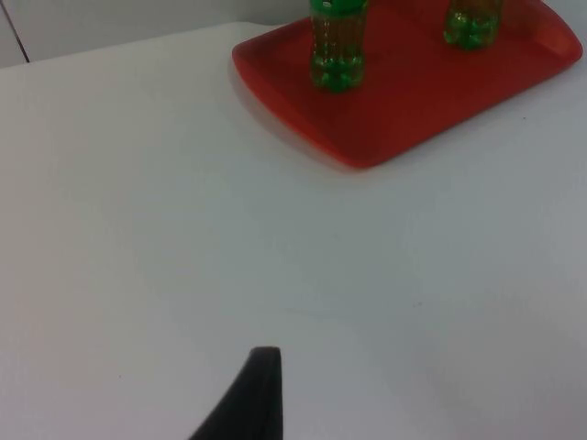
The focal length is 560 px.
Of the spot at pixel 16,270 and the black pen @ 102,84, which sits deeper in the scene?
no black pen in this image
